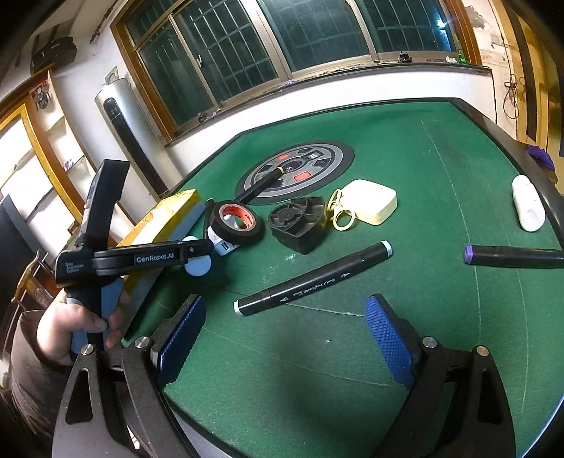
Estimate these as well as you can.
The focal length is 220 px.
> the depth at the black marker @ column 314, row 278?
Approx. 6.8in
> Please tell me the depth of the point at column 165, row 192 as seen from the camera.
Approx. 67.7in
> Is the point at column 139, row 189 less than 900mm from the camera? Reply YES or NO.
NO
